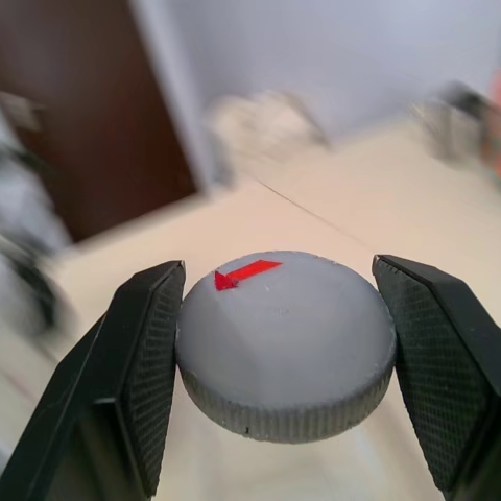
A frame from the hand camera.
From the lens, the grey lid at (284, 338) is about 8 cm away.
The real-world width of the grey lid at (284, 338) is close to 4 cm.
